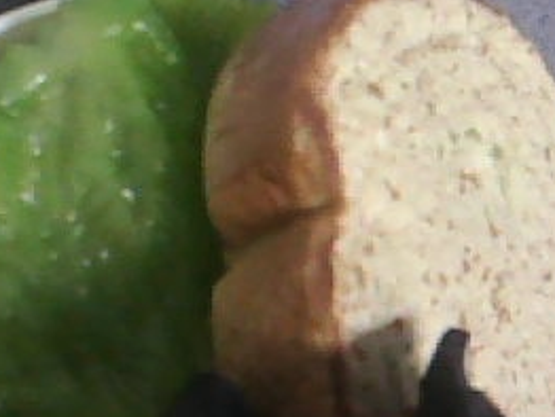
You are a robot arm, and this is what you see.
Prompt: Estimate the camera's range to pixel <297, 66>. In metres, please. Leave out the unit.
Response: 0.127

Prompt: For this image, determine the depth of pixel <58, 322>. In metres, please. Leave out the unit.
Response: 0.136

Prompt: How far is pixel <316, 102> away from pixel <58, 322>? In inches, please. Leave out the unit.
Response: 1.7

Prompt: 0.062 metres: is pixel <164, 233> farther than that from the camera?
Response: Yes

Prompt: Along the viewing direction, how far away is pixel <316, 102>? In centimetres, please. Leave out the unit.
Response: 12.5

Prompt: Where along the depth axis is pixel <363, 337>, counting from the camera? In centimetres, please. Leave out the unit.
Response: 12.1

